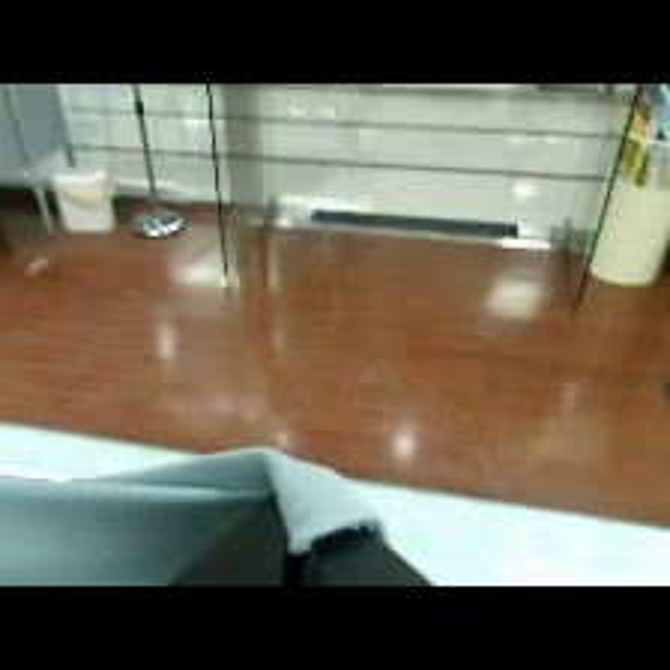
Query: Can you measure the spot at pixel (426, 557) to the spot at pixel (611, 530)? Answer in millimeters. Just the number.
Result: 240
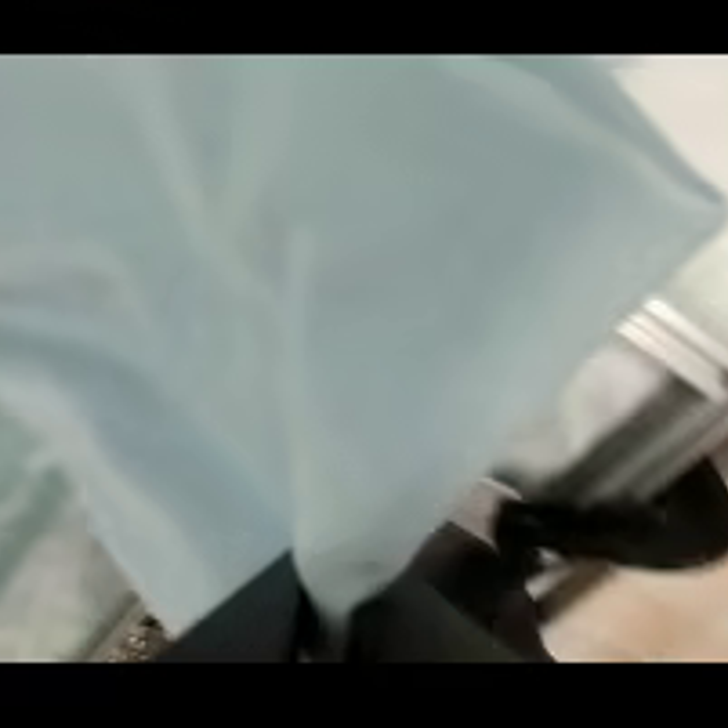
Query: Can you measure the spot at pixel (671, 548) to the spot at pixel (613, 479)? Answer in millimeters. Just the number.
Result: 57
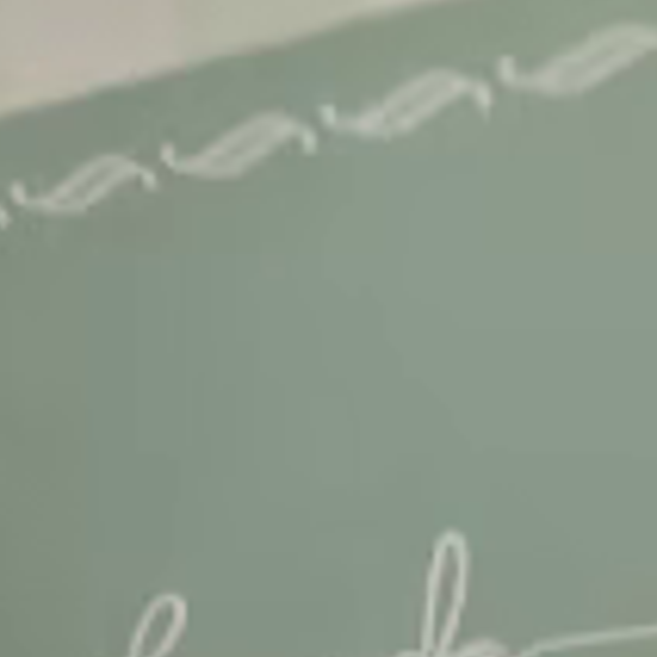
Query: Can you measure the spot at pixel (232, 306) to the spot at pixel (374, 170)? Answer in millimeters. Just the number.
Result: 42
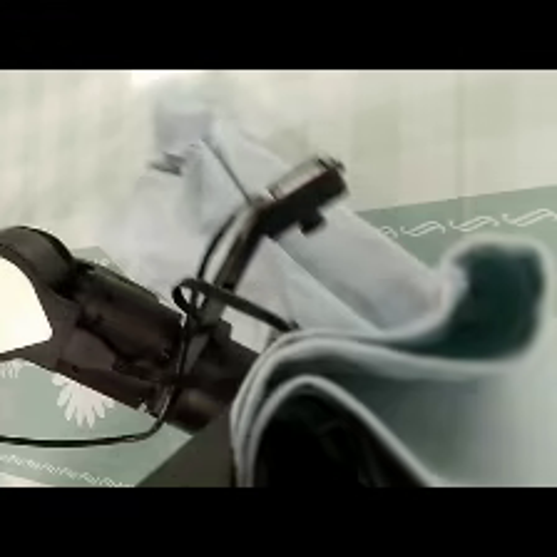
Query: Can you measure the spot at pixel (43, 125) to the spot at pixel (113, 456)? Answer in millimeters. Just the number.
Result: 420
